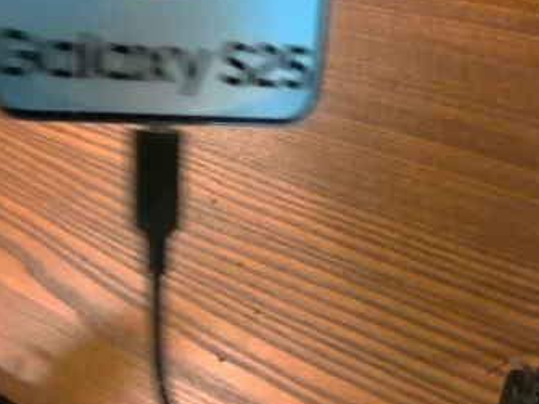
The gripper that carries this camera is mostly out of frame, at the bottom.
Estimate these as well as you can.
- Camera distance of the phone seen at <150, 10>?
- Around 95 mm.
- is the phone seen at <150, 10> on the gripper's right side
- No.
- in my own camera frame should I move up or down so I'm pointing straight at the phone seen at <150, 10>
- Up.
